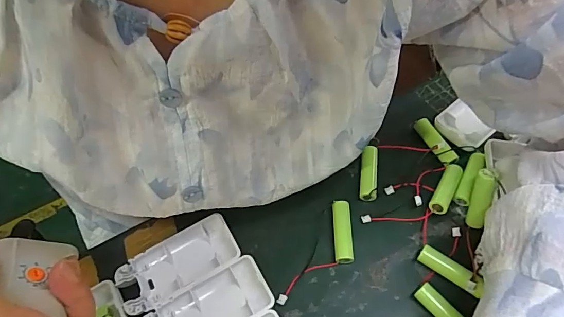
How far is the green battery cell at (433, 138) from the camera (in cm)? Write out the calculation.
Opposite edges: (417, 120), (452, 162)
True size ~ 5.0 cm
Apparent size = sqrt((452 - 417)**2 + (162 - 120)**2) = 55 px
Focal length ~ 380 px
Depth = focal length * true size / apparent size = 380 * 5.0 / 55 = 34.5 cm
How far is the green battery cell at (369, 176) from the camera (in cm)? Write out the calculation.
Opposite edges: (369, 145), (367, 201)
True size ~ 5.0 cm
Apparent size = sqrt((369 - 367)**2 + (201 - 145)**2) = 56 px
Depth = focal length * true size / apparent size = 380 * 5.0 / 56 = 33.9 cm
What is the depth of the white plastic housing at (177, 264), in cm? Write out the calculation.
Opposite edges: (123, 304), (235, 240)
True size ~ 10.4 cm
Apparent size = sqrt((235 - 123)**2 + (304 - 240)**2) = 129 px
Depth = focal length * true size / apparent size = 380 * 10.4 / 129 = 30.6 cm
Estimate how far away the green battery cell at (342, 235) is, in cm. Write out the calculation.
Opposite edges: (340, 200), (344, 263)
True size ~ 5.2 cm
Apparent size = sqrt((344 - 340)**2 + (263 - 200)**2) = 63 px
Depth = focal length * true size / apparent size = 380 * 5.2 / 63 = 31.4 cm
